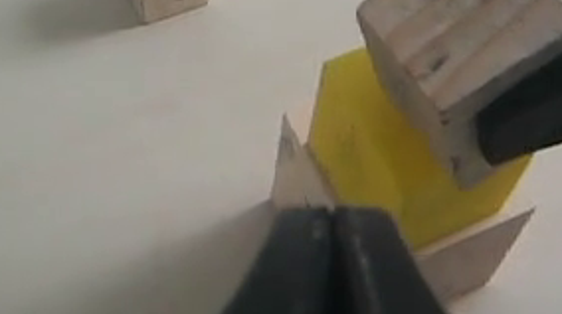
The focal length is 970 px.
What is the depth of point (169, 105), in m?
0.499
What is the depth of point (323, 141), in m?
0.381
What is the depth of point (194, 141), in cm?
48.7
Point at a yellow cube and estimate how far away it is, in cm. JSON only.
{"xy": [376, 158], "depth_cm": 33.8}
